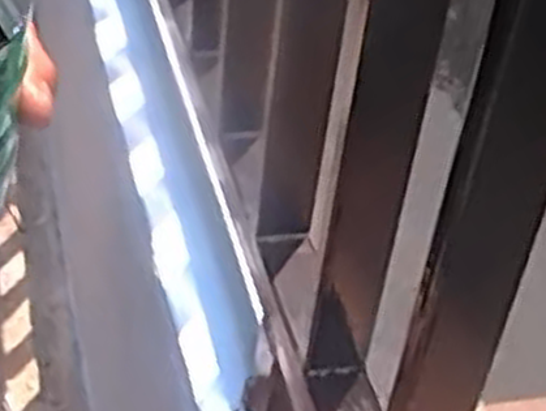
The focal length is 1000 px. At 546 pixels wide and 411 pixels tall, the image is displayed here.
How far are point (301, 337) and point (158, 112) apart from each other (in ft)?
1.137

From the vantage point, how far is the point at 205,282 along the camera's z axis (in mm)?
703

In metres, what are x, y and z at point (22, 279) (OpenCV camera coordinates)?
(-0.332, 0.099, 1.312)

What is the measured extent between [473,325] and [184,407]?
30.7 cm

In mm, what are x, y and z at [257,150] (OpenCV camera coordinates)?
(-10, -35, 629)

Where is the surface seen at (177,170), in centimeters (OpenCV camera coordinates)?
(-7.6, -2.8, 79.1)

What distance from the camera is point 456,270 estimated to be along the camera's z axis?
1.214 feet

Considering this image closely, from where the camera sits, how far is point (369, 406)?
50.2 cm

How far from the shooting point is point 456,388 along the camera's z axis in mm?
404

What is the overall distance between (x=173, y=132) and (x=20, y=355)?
0.537 metres

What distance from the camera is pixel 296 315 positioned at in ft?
1.789

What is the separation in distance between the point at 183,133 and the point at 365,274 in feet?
1.165

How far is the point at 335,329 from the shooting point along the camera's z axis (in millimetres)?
529

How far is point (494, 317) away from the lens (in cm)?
37.7

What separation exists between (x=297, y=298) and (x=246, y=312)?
147 mm

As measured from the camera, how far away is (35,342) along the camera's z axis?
125.8cm

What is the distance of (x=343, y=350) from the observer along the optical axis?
529mm
